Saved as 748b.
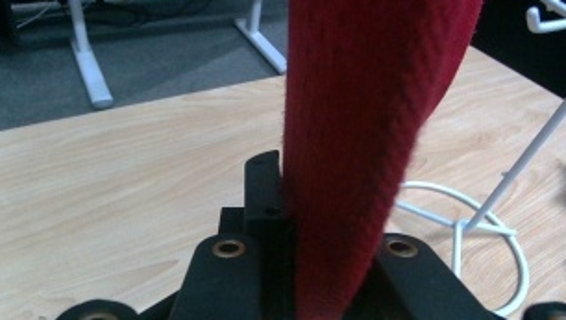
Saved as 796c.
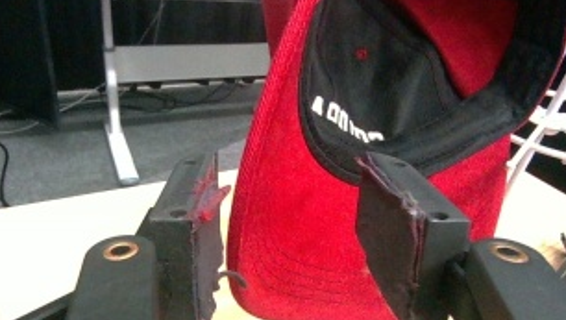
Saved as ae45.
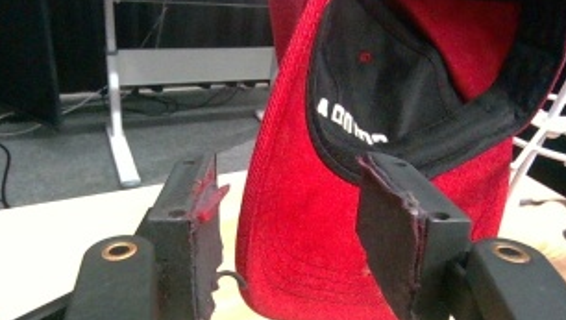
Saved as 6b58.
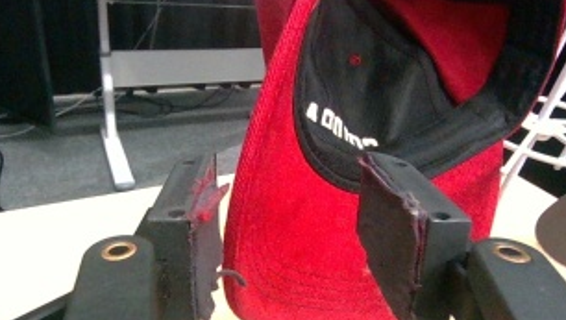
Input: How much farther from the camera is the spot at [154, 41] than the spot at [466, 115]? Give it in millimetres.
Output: ~1602 mm
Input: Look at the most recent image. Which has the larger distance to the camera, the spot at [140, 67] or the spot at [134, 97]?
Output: the spot at [134, 97]
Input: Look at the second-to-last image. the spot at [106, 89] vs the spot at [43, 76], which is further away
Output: the spot at [106, 89]
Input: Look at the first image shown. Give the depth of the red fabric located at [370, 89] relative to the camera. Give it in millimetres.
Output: ~59 mm
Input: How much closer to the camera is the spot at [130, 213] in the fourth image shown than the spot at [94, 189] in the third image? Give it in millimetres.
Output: 975 mm
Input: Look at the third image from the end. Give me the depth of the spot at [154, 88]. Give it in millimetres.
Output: ~2184 mm
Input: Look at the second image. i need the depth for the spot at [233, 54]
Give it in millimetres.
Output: ~1844 mm
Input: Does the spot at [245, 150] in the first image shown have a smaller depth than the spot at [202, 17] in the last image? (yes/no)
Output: yes
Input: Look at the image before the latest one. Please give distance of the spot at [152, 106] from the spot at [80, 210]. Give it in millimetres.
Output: ~1746 mm
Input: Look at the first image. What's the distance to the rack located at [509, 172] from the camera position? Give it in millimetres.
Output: ~278 mm
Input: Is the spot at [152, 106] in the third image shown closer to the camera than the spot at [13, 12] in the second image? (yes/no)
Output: no
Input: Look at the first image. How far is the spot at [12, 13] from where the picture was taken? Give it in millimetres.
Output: ~1250 mm
